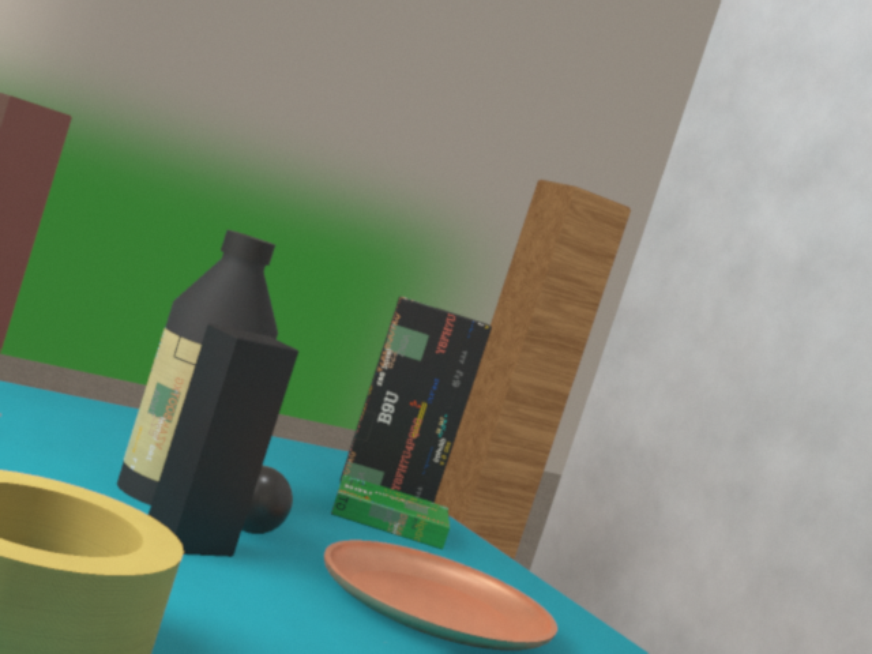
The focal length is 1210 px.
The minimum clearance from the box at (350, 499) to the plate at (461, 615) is 7.2 centimetres.
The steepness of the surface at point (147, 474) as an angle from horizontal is 89 deg.
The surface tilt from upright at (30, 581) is 0 deg.
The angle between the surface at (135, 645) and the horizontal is 89 deg.
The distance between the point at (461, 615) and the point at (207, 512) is 15.3 centimetres.
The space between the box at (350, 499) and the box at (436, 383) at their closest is 3.2 centimetres.
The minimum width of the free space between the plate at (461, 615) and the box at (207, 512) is 4.8 centimetres.
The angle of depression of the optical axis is 4 deg.
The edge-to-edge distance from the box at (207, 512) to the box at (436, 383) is 23.9 centimetres.
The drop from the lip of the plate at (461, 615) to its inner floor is 1.1 centimetres.
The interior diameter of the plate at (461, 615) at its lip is 12.9 centimetres.
